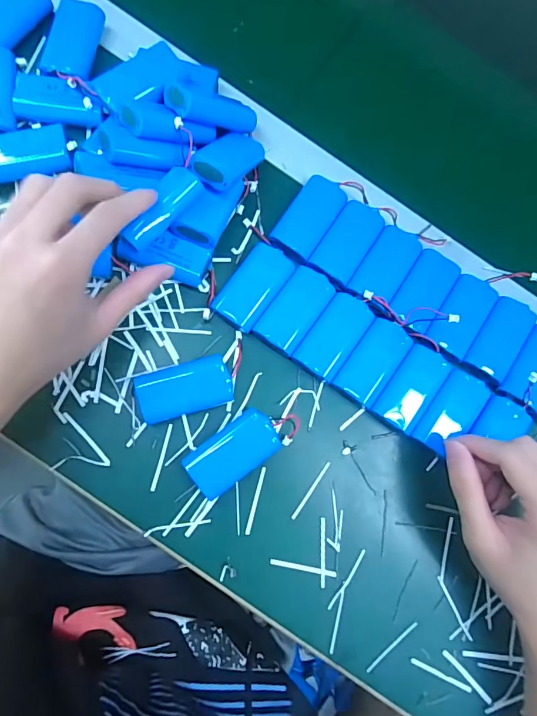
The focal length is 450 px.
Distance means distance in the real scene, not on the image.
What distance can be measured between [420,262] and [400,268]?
18mm

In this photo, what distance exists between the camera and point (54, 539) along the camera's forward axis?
0.415m

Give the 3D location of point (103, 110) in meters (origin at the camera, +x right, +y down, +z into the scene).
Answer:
(-0.129, -0.194, 0.349)

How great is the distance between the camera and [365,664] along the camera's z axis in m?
0.327

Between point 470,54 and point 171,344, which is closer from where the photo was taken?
point 171,344

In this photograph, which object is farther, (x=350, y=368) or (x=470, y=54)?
(x=470, y=54)

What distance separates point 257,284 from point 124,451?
16.2cm

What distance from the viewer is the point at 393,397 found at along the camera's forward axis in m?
0.351

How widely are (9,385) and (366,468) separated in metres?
0.256

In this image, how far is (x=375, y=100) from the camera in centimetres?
80.7

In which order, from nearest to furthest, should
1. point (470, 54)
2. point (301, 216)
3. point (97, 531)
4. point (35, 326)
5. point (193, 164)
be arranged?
point (35, 326), point (193, 164), point (301, 216), point (97, 531), point (470, 54)

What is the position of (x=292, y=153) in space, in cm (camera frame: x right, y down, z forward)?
(2.0, -17.4, 37.9)

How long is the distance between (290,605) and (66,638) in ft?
0.660

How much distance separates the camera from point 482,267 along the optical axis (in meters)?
0.385

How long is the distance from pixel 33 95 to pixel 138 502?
32.3 cm

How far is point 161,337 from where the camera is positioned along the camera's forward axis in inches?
13.71

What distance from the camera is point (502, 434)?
349 mm

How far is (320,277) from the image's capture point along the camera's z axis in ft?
1.164

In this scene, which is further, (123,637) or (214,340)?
(123,637)

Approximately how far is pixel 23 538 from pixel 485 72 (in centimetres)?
85.0

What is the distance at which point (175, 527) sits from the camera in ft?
1.083

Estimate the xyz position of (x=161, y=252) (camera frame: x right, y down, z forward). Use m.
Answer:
(-0.081, -0.080, 0.337)

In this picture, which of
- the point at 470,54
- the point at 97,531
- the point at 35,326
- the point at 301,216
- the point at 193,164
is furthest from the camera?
the point at 470,54
